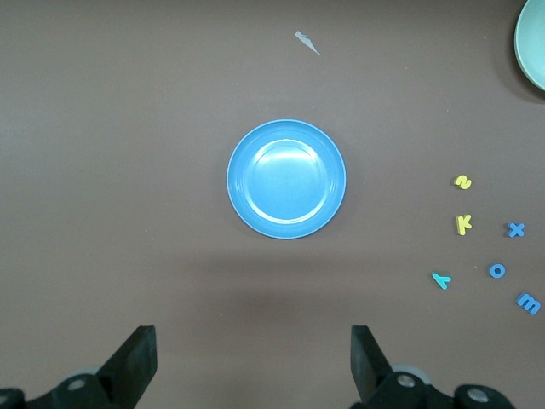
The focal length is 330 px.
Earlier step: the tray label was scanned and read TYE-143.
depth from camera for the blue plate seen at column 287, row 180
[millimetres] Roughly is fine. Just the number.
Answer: 562
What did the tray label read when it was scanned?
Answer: TYE-143
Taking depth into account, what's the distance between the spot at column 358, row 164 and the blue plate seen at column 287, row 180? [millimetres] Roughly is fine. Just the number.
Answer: 125
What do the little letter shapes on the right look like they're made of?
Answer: Coloured plastic or foam
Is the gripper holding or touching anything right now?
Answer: No, the gripper's jaws are apart with nothing between them.
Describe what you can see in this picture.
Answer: A blue plate sits on a plain grey-brown surface with small coloured letters to its right, part of a pale teal dish at the top right corner, a small pale scrap near the top, and two dark gripper fingers at the bottom.
